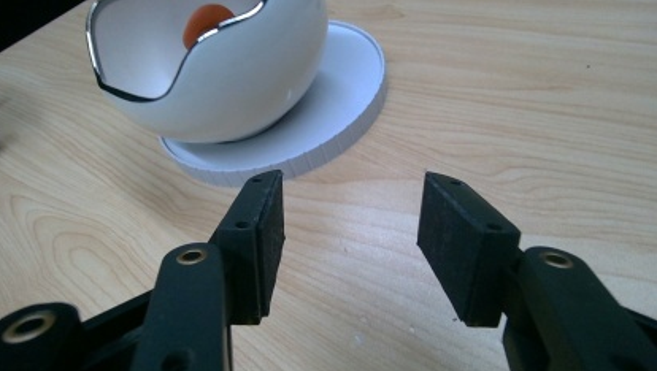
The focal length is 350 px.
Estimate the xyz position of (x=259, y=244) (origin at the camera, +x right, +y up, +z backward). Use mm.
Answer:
(-15, -13, -75)

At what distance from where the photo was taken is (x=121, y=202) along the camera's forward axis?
0.22 metres

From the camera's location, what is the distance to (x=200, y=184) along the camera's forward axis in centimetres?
21.7

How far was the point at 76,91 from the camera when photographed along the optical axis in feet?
1.10

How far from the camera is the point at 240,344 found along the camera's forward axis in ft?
0.50

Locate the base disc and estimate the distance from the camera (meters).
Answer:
(343, 99), 0.217 meters

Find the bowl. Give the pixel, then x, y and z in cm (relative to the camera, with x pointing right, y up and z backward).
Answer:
[227,75], at (-4.4, 4.8, -15.1)

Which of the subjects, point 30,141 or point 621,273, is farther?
point 30,141

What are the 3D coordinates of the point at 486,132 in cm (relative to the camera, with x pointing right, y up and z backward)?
(8.9, 3.0, -19.4)

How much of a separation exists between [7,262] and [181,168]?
0.394 feet

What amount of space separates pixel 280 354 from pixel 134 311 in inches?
3.71

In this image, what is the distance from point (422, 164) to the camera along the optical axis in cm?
19.0

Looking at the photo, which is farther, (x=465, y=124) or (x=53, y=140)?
(x=53, y=140)

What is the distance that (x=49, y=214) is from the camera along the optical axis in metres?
0.23

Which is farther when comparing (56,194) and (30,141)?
(30,141)

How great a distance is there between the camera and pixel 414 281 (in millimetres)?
152

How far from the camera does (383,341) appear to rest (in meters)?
0.14

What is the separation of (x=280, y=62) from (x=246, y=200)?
96mm

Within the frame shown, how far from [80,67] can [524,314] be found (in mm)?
457
